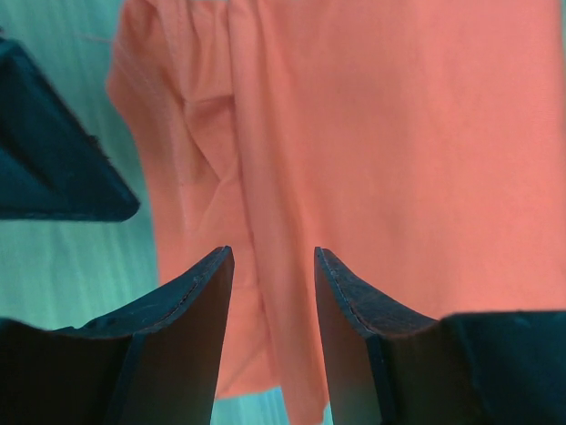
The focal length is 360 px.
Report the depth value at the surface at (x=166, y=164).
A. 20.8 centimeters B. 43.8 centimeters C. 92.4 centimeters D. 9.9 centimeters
A
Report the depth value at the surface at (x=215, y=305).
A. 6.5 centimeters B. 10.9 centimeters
B
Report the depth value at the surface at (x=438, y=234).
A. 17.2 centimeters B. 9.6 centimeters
A
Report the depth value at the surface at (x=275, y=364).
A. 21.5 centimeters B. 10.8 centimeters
A
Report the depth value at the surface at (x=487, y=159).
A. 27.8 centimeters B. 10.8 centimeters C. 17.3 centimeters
C
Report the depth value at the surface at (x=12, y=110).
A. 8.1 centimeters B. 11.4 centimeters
B
